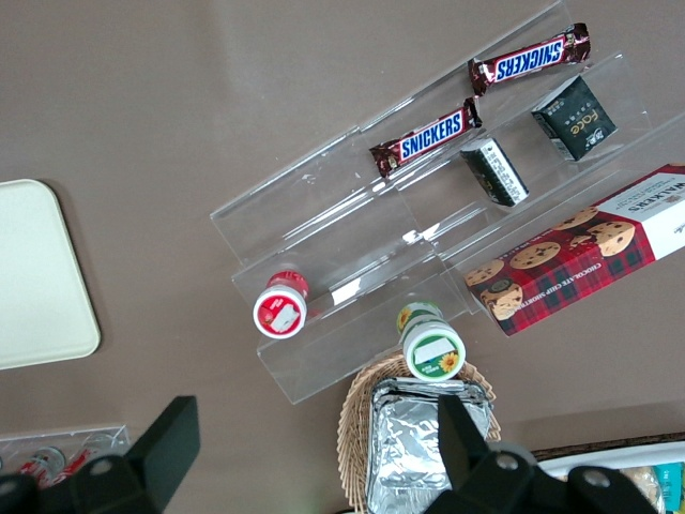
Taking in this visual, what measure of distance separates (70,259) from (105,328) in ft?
0.349

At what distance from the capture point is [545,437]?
65.8cm

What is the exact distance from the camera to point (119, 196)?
560mm

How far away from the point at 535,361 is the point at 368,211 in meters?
0.331

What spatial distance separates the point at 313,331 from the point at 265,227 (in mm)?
156

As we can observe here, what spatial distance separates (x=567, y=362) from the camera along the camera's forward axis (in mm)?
625

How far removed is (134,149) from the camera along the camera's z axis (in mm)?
546

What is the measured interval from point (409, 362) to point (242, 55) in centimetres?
41.8

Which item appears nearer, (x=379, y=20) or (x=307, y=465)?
(x=379, y=20)

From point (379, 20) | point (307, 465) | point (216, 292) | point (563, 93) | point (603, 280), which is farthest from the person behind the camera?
point (307, 465)

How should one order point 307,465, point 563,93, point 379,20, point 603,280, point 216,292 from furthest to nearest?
point 307,465
point 216,292
point 379,20
point 563,93
point 603,280

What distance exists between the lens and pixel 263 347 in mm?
484

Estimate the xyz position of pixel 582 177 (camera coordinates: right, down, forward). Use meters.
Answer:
(0.303, -0.100, 0.554)

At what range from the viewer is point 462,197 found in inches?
22.55

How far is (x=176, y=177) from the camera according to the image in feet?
1.822

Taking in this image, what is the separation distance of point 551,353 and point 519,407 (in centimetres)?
9.6

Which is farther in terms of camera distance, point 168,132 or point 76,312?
point 76,312

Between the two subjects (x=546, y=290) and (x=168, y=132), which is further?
(x=168, y=132)

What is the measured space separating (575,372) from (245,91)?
606 millimetres

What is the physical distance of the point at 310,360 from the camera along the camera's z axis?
49.6cm

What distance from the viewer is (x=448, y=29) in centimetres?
52.4

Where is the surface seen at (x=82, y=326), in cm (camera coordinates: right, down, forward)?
(-37.3, 10.1, 60.0)

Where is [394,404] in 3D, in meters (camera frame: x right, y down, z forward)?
(0.059, 0.196, 0.554)
